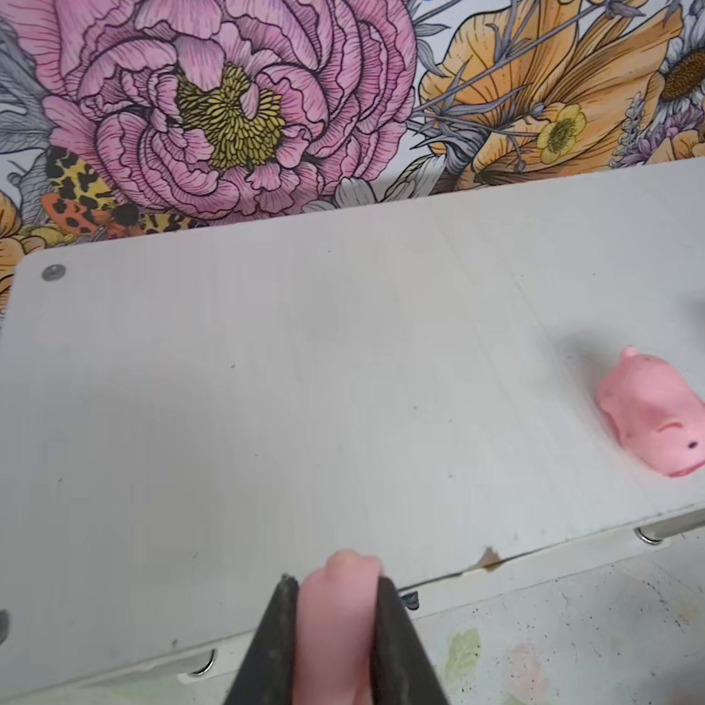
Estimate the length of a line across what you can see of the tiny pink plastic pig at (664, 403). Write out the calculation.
Actual size: about 3.5 cm
Edge pixels: (636, 455), (681, 375)
Apparent size = sqrt((681 - 636)^2 + (455 - 375)^2) = 92 px
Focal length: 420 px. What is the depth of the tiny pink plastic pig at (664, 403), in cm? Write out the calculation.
Distance = focal length * actual size / apparent size = 420 * 3.5 / 92 = 16.0 cm
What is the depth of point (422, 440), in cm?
18.2
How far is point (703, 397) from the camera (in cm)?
19.6
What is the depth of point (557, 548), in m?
0.162
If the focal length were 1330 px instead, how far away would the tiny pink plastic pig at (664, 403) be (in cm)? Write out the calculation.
Distance = focal length * actual size / apparent size = 1330 * 3.5 / 92 = 50.6 cm
